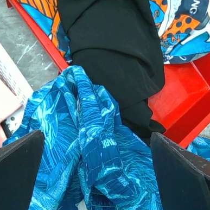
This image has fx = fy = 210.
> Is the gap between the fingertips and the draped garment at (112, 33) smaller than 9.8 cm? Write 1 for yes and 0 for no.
0
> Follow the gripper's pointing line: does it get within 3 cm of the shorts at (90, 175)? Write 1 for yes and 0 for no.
0
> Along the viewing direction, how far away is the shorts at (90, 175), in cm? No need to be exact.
22 cm.
